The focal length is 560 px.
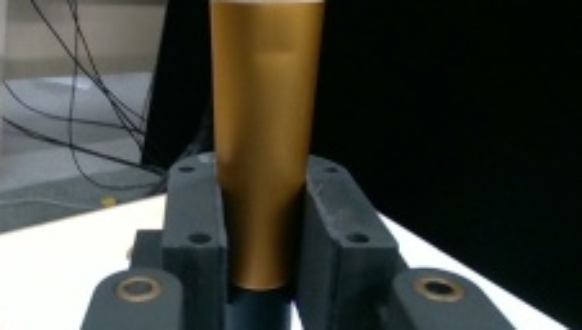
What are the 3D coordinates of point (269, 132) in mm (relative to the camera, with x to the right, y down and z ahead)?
(-4, -5, 91)

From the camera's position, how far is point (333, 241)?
0.081 meters

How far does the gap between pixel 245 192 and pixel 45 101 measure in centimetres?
224.4

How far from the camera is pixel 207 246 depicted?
0.077 meters

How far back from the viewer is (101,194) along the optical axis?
1.710 meters

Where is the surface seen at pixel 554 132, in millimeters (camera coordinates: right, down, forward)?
(440, -55, 1016)

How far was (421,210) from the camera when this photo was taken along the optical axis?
1182mm

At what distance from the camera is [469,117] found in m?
1.096

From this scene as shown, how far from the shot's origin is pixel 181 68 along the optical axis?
142.4 centimetres

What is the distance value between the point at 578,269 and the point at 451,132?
1.027 feet

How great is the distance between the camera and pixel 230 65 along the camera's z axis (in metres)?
0.088

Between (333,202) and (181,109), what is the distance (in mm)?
1431

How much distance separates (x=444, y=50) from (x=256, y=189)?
1.073 m

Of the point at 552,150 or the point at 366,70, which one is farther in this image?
the point at 366,70

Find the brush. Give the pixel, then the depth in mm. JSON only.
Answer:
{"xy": [269, 112], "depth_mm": 89}

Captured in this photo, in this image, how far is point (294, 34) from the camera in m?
0.086

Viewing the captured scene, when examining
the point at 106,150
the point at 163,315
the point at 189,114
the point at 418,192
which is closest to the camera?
the point at 163,315

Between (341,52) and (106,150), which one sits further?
(106,150)
